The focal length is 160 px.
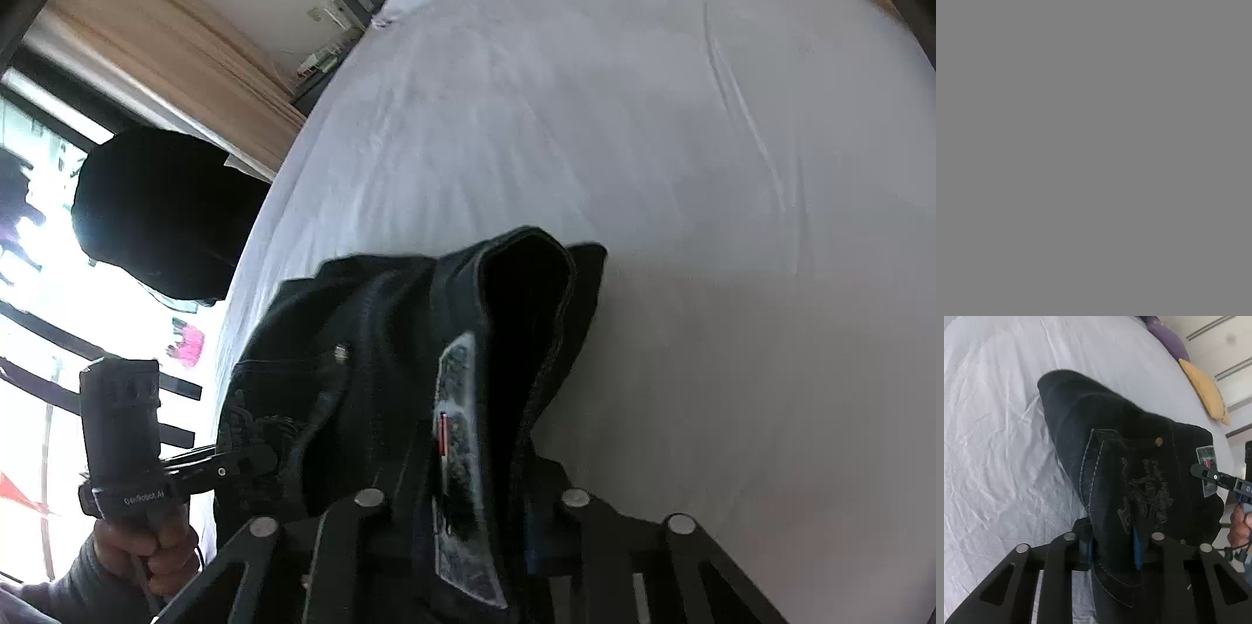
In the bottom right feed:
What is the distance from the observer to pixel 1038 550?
7.7 centimetres

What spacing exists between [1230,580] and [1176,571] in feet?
0.095

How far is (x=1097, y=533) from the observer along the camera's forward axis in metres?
0.095

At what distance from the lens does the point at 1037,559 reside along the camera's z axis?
0.232 ft

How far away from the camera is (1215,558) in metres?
0.055

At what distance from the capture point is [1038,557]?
0.072 metres

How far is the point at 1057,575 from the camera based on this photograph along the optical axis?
5.6cm

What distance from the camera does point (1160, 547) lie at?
2.85 inches

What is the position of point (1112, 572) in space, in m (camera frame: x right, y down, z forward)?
(0.008, 0.069, 0.092)

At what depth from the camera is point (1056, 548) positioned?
0.074 metres

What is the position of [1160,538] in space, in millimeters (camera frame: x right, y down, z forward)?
(34, 39, 78)

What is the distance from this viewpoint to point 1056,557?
6.7 cm

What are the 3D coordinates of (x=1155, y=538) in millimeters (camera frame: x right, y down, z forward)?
(31, 38, 79)

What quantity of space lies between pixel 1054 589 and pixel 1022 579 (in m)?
0.018
